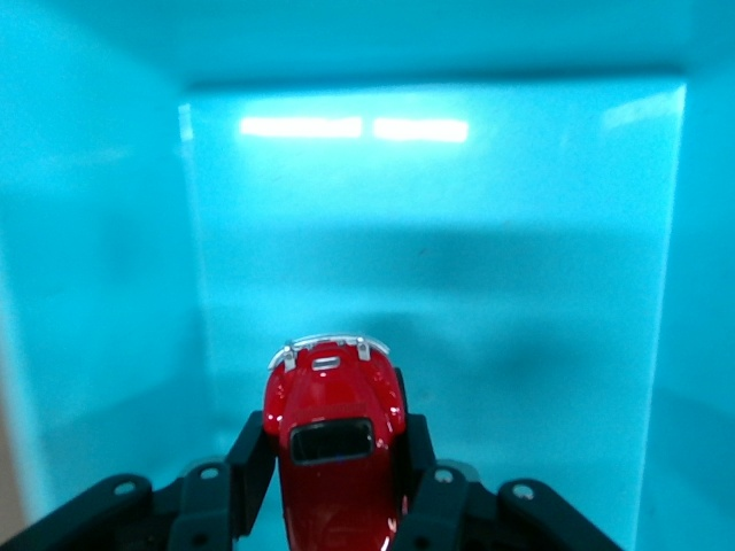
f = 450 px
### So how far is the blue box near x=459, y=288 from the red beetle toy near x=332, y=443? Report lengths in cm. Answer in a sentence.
The distance is about 10.9 cm.

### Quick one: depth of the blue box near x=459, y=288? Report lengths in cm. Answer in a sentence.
The blue box near x=459, y=288 sits about 21.0 cm away.

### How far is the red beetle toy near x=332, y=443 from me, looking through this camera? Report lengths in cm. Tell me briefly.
12.4 cm.

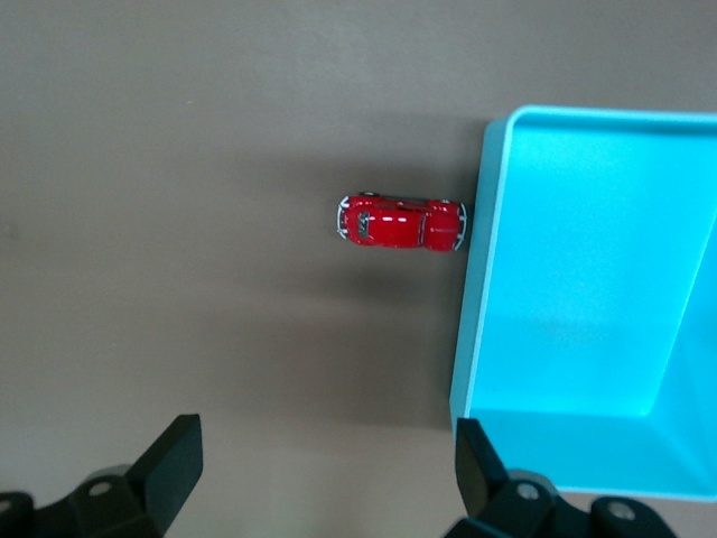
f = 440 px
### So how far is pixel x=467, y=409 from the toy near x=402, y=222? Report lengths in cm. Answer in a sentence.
The distance is about 16.8 cm.

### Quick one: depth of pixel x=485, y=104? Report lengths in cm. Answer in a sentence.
Pixel x=485, y=104 sits about 37.2 cm away.

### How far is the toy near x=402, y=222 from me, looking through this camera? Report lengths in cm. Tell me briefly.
37.1 cm.

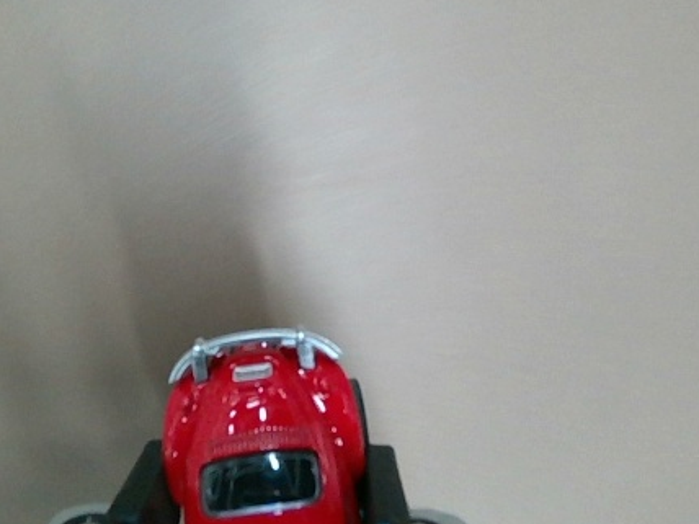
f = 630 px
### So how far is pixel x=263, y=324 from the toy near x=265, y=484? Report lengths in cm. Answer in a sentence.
The distance is about 10.5 cm.

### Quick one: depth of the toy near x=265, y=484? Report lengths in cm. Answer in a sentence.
The toy near x=265, y=484 sits about 12.8 cm away.

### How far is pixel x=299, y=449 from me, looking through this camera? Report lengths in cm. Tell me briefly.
13.1 cm.

